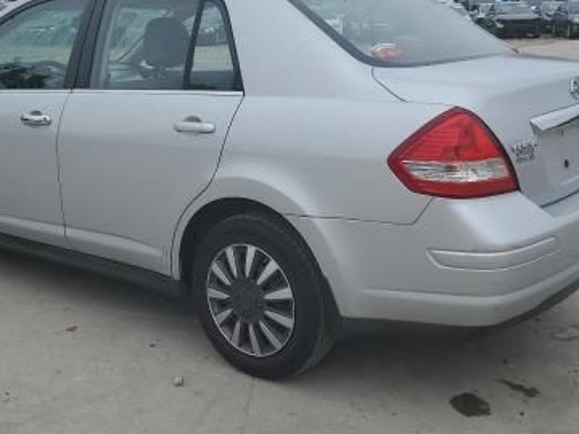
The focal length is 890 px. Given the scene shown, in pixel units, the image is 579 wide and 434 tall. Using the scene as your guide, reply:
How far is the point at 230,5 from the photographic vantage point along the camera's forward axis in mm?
3817

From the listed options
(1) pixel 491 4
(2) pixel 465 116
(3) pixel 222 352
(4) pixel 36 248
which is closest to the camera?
(2) pixel 465 116

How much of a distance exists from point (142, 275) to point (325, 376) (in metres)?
0.97

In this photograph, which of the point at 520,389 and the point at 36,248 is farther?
the point at 36,248

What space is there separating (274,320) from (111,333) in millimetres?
1069

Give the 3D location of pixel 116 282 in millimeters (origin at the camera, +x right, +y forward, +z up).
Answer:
(-990, 5085, -373)

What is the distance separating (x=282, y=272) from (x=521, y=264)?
0.91 m

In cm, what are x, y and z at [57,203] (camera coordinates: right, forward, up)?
(-116, 438, 7)

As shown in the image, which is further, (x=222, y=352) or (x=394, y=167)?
(x=222, y=352)

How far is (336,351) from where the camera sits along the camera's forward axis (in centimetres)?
412

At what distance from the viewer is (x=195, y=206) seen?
3.78 metres

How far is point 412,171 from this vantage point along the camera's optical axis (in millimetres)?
3208

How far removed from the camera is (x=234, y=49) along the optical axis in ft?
12.3

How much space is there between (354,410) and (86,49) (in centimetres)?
216

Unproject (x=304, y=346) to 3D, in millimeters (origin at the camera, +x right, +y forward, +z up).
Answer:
(58, 3567, -510)

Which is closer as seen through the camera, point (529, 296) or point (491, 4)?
point (529, 296)

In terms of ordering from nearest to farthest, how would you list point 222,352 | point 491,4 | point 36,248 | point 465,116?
point 465,116 < point 222,352 < point 36,248 < point 491,4

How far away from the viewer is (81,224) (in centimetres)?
430

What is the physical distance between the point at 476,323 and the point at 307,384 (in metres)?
0.84

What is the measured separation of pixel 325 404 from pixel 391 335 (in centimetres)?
40

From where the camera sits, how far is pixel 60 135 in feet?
14.0

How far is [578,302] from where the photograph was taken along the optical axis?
4731 mm

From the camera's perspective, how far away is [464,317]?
3.26m
